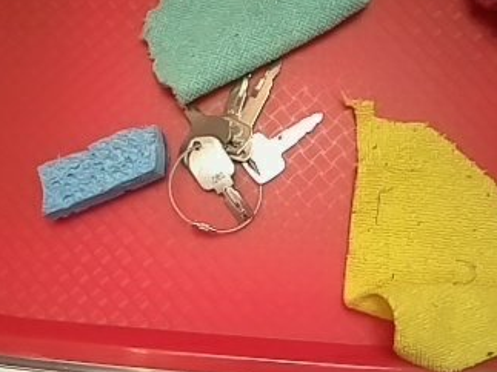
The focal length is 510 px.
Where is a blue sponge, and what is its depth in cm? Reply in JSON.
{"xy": [100, 169], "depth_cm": 27.2}
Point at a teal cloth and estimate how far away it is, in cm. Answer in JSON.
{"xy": [254, 13], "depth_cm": 28.3}
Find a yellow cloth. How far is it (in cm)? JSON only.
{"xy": [451, 248], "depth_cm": 27.1}
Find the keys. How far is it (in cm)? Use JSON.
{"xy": [222, 159], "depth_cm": 27.8}
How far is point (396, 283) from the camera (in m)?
0.262
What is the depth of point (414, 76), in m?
0.284
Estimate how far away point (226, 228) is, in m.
0.282
